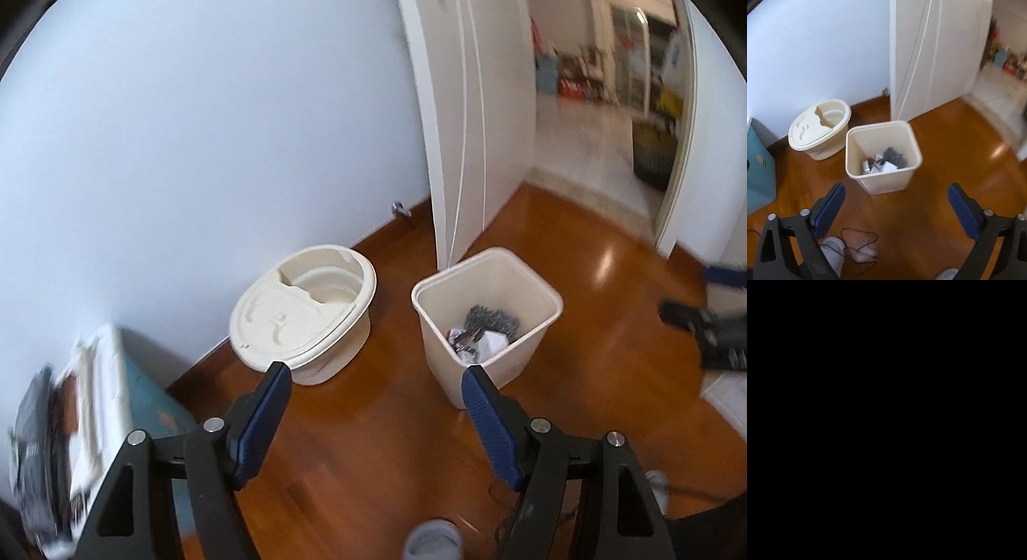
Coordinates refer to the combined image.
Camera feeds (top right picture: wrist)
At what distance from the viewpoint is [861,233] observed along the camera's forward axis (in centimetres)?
49.6

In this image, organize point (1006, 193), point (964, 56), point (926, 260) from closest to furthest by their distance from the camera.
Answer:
point (926, 260) → point (1006, 193) → point (964, 56)

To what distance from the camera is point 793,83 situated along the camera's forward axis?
1.901 feet

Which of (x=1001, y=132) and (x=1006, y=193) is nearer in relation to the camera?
(x=1006, y=193)

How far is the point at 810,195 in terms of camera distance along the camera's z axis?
23.83 inches

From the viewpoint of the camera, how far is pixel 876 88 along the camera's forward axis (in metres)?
0.905

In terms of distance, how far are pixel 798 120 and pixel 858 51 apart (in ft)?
1.761

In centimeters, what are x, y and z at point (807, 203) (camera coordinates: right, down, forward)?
(-43.8, 33.3, 57.2)

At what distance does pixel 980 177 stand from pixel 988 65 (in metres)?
3.129

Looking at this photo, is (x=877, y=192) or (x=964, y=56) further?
(x=964, y=56)

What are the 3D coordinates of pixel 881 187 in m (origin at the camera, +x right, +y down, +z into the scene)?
(-0.023, 0.194, 0.528)

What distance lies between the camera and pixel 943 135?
2.709ft

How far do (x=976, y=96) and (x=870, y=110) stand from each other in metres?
1.109

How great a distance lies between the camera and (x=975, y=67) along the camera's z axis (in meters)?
0.903

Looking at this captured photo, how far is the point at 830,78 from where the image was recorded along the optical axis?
694 mm

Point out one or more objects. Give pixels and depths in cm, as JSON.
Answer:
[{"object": "square wastebasket", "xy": [875, 181], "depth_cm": 45.3}]

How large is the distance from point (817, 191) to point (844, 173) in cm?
19.2

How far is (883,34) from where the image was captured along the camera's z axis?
24.19 inches
